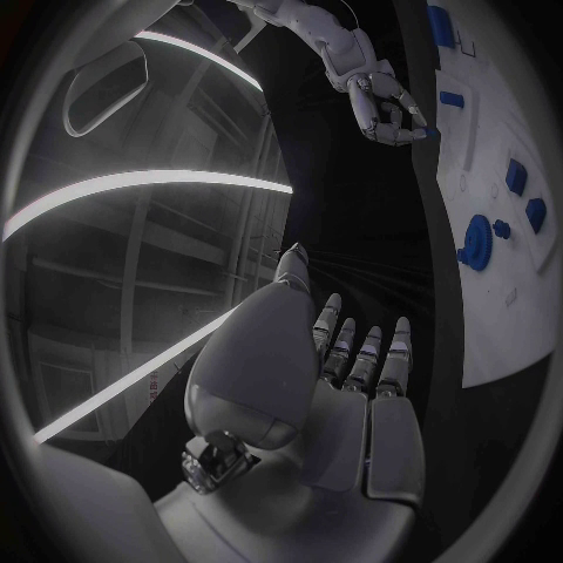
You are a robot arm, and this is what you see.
The spot at pixel (209,165) lies at roughly 2.05 m from the camera.
The spot at pixel (191,252) lies at roughly 2.01 m from the camera.
The spot at pixel (190,275) lies at roughly 2.14 m from the camera.
The spot at pixel (182,158) lies at roughly 1.71 m from the camera.
The spot at pixel (190,250) lies at roughly 1.99 m from the camera.
The spot at pixel (151,174) lies at roughly 0.96 m from the camera.
From the viewpoint of this photo, the spot at pixel (397,285) is 0.88 m away.
